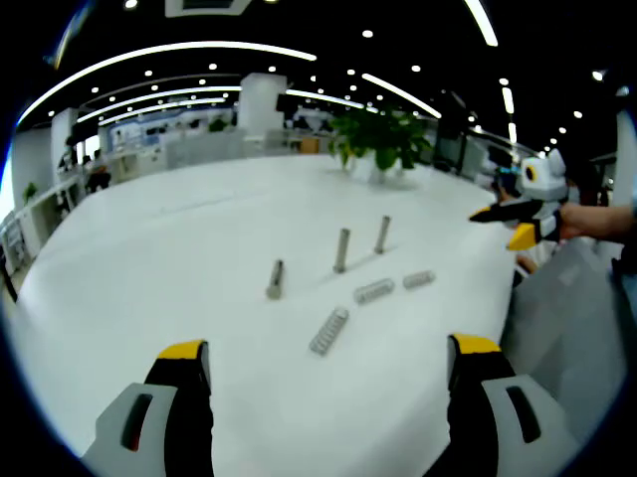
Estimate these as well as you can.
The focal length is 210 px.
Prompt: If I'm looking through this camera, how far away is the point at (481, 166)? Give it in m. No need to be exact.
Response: About 3.84 metres.

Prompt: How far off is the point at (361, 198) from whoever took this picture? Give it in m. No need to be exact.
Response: Maybe 0.55 metres.

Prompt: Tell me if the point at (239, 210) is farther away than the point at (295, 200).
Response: no

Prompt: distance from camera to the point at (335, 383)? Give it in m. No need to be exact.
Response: I'd estimate 0.14 metres.

